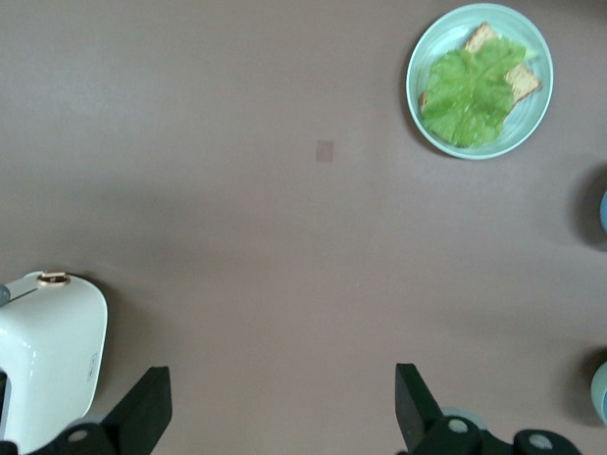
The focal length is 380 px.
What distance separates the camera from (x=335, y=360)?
1.922 ft

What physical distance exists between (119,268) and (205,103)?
0.273 metres

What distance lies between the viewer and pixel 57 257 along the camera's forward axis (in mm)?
564

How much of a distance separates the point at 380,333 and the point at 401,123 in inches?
12.38

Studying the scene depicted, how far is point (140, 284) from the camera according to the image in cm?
56.9

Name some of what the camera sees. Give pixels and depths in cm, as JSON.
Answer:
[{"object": "toaster", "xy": [46, 362], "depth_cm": 44.0}]

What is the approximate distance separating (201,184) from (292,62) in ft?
0.700

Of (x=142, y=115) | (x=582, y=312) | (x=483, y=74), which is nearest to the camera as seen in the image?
(x=483, y=74)

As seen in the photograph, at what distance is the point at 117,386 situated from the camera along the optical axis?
59.5cm

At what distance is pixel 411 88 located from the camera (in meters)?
0.510

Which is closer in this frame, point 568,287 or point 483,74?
point 483,74

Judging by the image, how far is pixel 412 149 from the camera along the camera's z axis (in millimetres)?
539

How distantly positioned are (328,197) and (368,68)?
0.614 ft

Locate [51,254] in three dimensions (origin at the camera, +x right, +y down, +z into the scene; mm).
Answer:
(-373, 40, 564)

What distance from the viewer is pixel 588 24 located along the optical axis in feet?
1.687

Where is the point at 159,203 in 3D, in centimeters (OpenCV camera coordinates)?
(-20.8, -3.5, 55.1)

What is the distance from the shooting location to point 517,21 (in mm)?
495

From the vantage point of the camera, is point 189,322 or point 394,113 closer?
point 394,113
